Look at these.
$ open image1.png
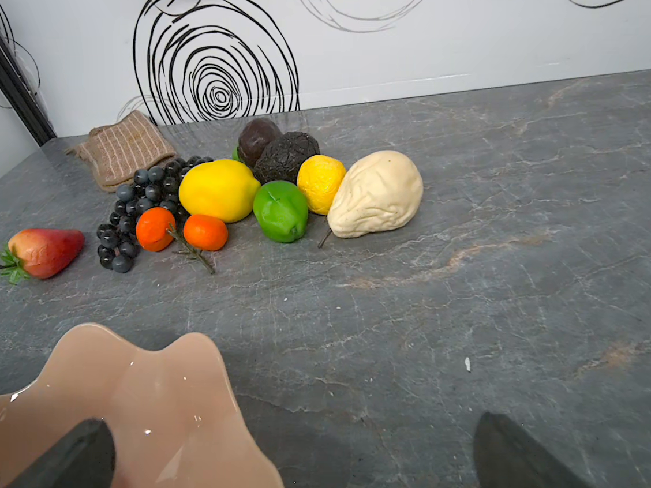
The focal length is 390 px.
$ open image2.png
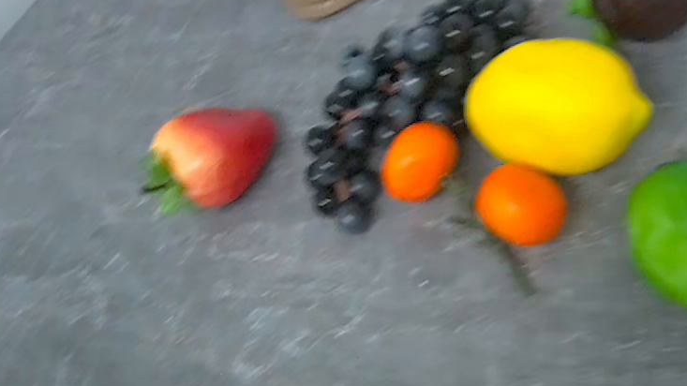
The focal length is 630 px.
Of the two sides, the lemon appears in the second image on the right.
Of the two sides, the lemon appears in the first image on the left.
